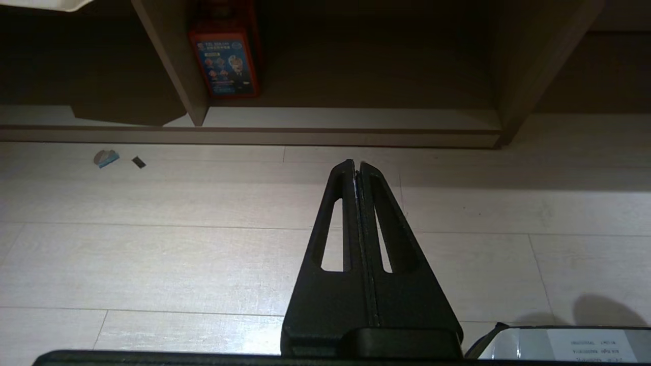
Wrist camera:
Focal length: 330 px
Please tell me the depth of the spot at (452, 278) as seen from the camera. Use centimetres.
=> Approximately 71.8 centimeters.
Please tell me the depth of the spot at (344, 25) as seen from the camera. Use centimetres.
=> Approximately 107.4 centimeters.
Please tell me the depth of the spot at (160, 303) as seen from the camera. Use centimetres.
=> Approximately 69.7 centimeters.
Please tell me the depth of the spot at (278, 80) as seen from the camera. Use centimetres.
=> Approximately 94.8 centimeters.
